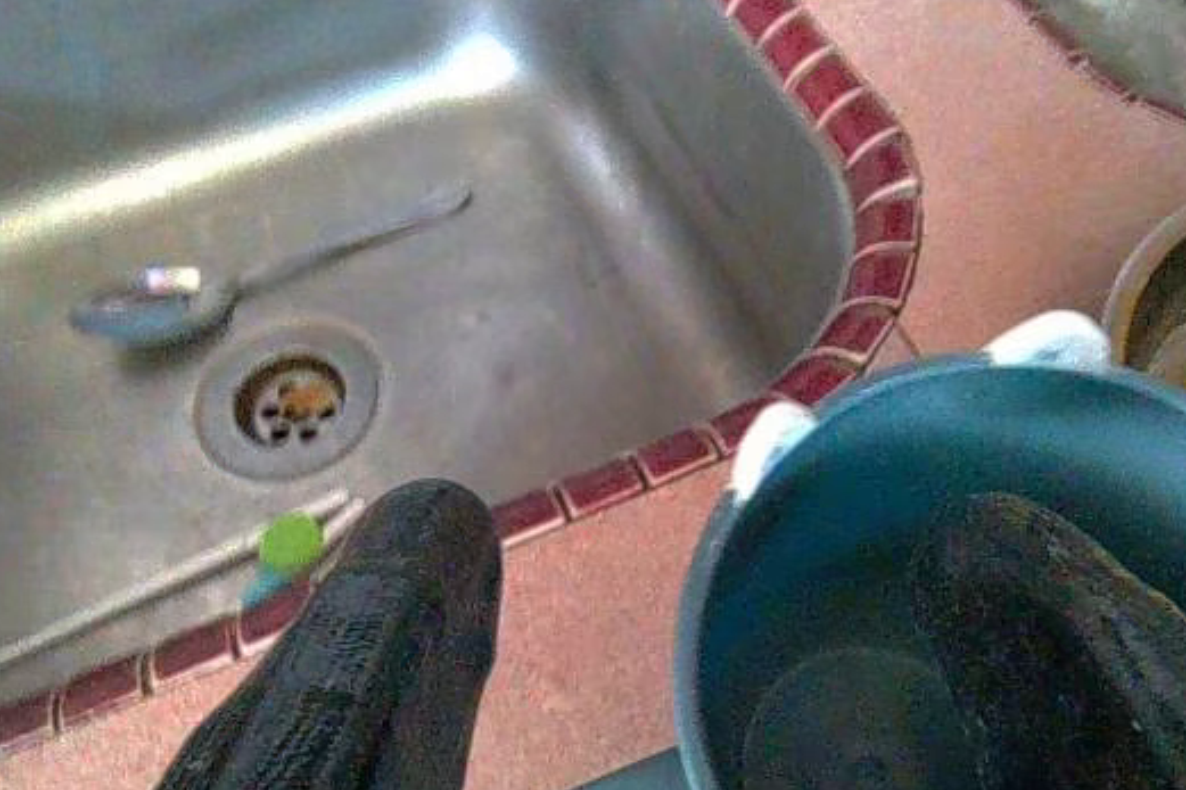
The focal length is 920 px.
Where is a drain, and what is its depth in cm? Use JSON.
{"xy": [285, 401], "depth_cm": 41.9}
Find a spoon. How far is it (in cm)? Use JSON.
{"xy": [165, 306], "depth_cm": 42.7}
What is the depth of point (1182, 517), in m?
0.126
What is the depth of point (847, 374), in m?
0.231
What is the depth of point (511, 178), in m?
0.463
